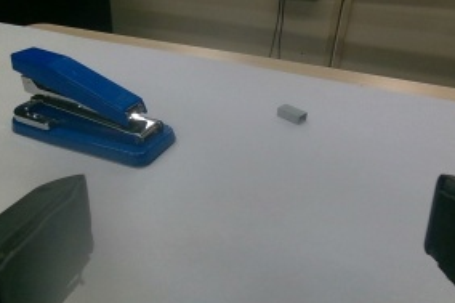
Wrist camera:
(1) Judging by the photo, is the blue stapler more to the left or more to the right than the staple block located at <290, 113>?
A. right
B. left
Solution: B.
(2) Does the blue stapler measure less than 0.1 m in width?
A. Yes
B. No
Solution: A.
